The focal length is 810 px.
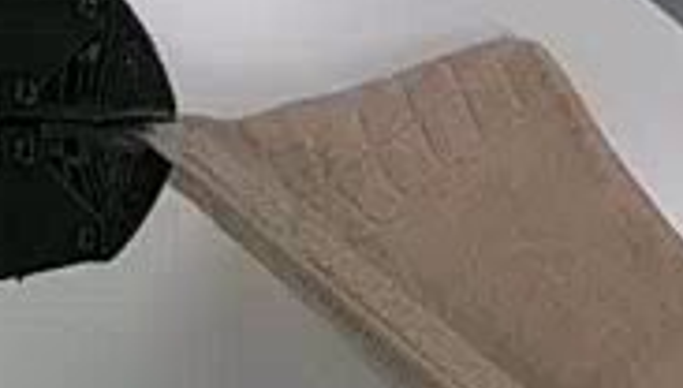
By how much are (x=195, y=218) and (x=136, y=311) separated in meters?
0.045

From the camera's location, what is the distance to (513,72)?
1.343 feet

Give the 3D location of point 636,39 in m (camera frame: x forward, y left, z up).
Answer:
(0.471, -0.180, 0.094)

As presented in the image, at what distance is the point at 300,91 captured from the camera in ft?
1.280

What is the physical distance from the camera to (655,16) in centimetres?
48.2

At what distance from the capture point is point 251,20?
392mm

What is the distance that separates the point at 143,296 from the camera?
1.115ft

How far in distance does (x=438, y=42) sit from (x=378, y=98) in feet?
0.228

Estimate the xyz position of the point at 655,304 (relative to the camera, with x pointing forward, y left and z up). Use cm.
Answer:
(39.3, -15.6, -5.5)

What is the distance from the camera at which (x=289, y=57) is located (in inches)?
15.47

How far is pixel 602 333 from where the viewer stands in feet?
1.233

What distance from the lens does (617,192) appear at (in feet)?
1.338

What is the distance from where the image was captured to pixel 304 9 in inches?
15.89

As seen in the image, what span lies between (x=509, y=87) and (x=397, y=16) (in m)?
0.070

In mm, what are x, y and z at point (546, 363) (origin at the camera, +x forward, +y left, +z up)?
(360, -92, -76)
